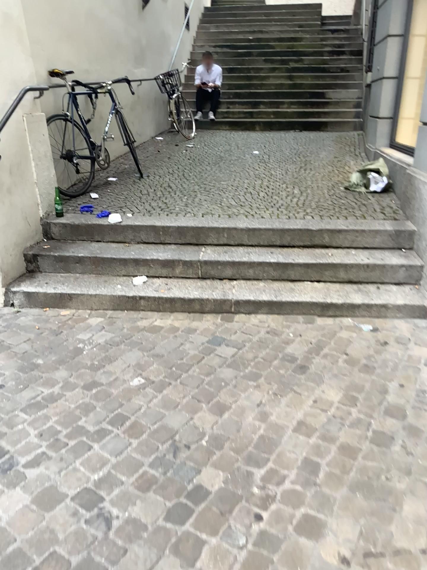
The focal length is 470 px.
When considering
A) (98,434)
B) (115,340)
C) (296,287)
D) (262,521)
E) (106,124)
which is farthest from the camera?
(106,124)

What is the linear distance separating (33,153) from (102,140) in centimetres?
142

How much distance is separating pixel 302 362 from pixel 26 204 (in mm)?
2145

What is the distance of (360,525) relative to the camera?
4.97ft

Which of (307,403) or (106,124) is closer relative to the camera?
(307,403)

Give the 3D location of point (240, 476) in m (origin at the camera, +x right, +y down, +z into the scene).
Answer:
(0.10, 0.72, 1.71)

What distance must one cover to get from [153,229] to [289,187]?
1.71 meters

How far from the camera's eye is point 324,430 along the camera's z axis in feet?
6.36

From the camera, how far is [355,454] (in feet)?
5.94

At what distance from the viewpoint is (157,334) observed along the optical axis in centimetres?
273

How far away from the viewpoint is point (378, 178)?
14.0 feet

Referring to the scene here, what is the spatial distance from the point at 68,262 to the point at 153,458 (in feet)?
6.19

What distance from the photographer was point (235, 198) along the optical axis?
4.18 meters

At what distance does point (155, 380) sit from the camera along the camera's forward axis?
228 cm

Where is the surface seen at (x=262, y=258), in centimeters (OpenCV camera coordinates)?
(33, -14, 315)

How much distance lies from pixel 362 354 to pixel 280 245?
3.63 ft

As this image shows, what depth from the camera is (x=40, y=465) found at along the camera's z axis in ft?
5.81

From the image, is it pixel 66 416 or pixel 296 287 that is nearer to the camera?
pixel 66 416

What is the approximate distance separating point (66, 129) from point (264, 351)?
107 inches

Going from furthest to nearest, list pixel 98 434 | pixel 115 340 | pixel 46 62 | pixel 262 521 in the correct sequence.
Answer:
pixel 46 62 > pixel 115 340 > pixel 98 434 > pixel 262 521

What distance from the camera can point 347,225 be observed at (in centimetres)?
339

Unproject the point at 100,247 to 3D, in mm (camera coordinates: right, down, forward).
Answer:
(-798, -224, 3328)
